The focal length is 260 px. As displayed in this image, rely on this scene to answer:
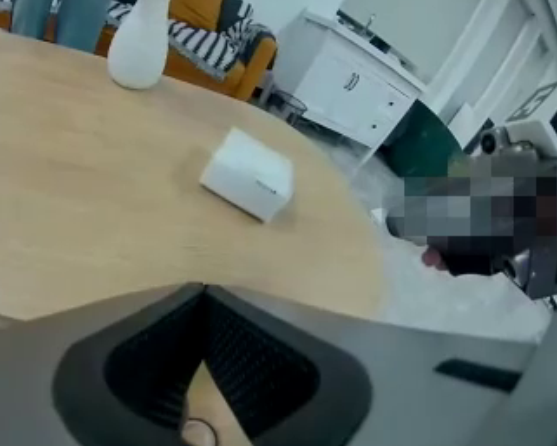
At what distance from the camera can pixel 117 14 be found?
805mm

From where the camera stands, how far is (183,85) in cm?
46.2

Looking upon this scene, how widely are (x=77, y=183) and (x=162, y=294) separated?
0.195 metres

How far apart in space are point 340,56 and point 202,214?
5.439ft

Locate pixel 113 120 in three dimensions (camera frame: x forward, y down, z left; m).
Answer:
(0.286, -0.134, 0.219)

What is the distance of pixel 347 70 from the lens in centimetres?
158.3

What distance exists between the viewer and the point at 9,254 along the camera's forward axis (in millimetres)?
135

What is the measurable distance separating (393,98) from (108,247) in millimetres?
2194

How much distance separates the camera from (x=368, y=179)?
6.906ft

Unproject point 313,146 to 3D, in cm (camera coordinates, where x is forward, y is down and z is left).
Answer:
(59.8, -17.2, -8.4)

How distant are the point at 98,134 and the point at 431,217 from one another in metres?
0.349

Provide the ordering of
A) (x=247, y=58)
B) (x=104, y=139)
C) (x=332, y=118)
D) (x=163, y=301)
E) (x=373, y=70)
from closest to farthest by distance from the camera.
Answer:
1. (x=163, y=301)
2. (x=104, y=139)
3. (x=247, y=58)
4. (x=373, y=70)
5. (x=332, y=118)

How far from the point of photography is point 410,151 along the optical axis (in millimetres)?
2531

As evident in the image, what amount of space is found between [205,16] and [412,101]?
1707 millimetres

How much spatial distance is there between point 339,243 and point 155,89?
1.337ft

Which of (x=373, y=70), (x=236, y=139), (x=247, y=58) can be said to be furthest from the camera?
(x=373, y=70)

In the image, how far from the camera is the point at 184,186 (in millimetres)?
292

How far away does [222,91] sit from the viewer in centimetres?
124.0

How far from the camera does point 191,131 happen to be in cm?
37.4

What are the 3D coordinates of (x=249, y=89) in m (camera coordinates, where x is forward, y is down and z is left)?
(1.292, -0.715, 0.134)

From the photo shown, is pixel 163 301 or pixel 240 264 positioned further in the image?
pixel 240 264

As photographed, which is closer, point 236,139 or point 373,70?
point 236,139
